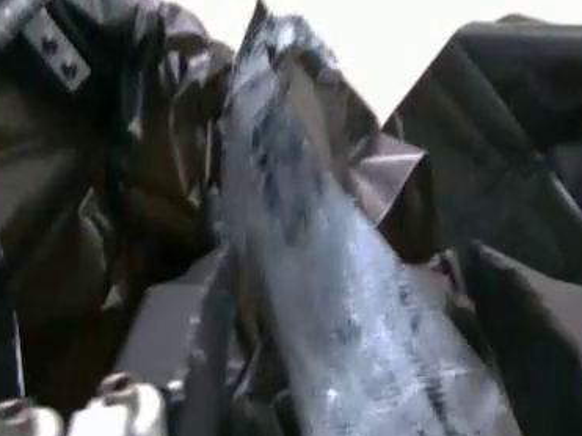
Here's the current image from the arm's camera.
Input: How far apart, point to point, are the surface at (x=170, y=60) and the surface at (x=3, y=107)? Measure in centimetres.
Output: 6.6 cm.
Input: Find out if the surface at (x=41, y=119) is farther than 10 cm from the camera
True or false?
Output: True.
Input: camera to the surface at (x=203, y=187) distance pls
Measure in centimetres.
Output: 23.2 cm.
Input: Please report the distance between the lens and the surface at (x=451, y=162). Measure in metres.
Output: 0.398 m.
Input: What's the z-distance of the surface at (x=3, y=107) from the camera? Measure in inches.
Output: 8.0 in.
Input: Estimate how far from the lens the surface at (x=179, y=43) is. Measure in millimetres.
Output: 224 mm.
